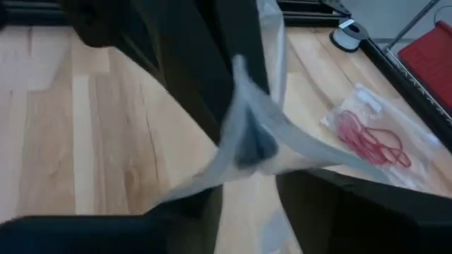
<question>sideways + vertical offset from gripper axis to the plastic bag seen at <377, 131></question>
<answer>right by 22.6 centimeters, down by 7.5 centimeters</answer>
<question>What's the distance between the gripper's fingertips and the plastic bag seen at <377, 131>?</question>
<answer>33.7 centimeters</answer>
